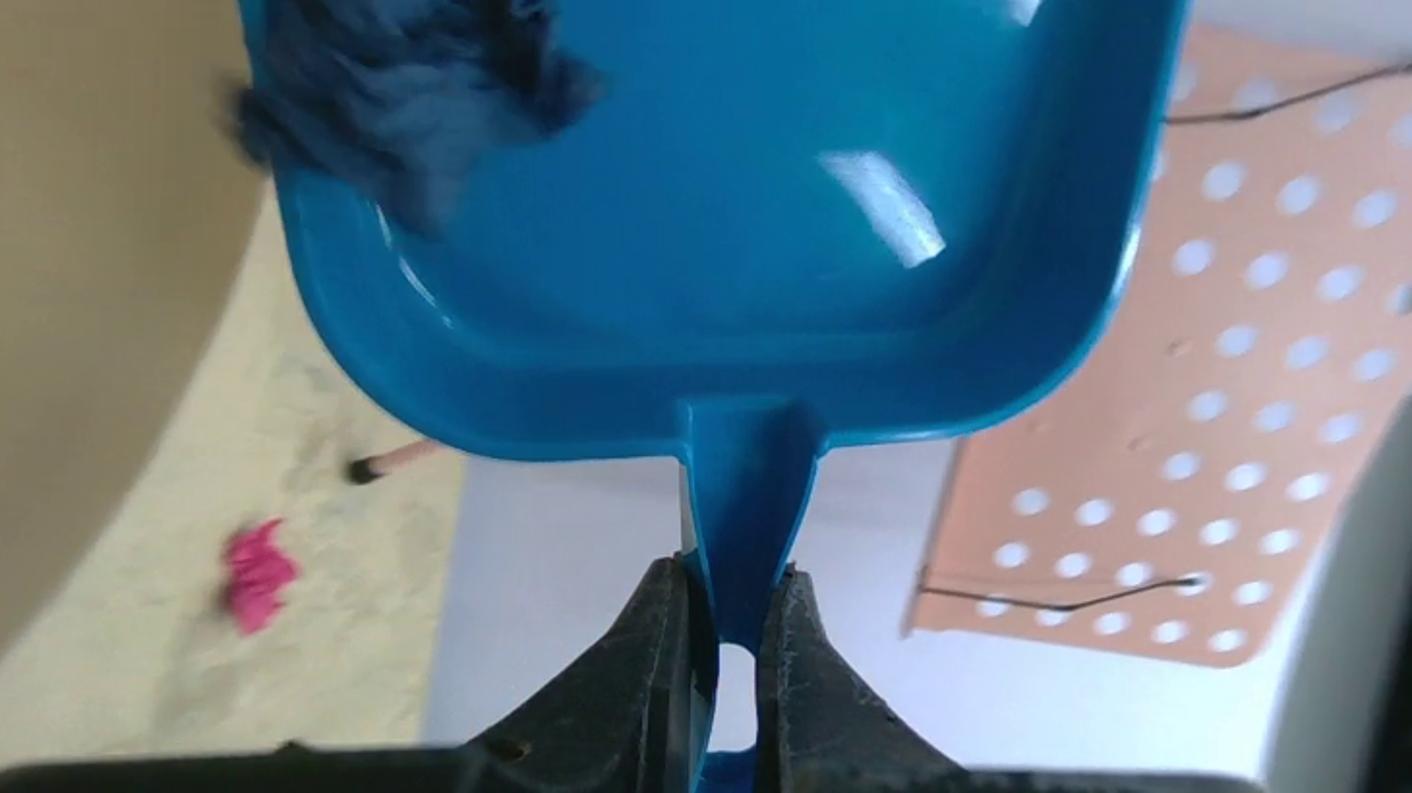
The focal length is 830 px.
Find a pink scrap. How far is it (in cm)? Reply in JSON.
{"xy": [260, 565], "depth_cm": 52.4}
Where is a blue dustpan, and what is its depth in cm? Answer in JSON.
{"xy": [795, 265], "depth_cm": 13.5}
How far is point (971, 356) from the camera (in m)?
0.134
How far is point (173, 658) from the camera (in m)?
0.484
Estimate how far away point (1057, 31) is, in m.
0.127
